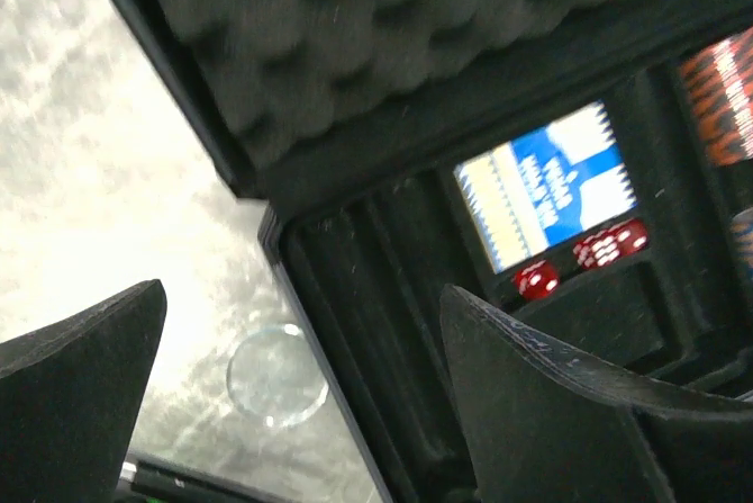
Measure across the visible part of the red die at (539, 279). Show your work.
Real span ~ 2.3 cm
Opposite edges: (520, 290), (555, 272)
Span in pixels = sqrt((555 - 520)**2 + (290 - 272)**2) = 39 px
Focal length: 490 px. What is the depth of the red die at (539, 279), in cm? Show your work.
Distance = focal length * real span / span in pixels = 490 * 2.3 / 39 = 28.9 cm
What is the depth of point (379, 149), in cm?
23.4
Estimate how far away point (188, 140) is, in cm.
28.2
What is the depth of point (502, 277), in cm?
28.5
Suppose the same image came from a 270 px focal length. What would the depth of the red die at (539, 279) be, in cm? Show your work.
Distance = focal length * real span / span in pixels = 270 * 2.3 / 39 = 15.9 cm
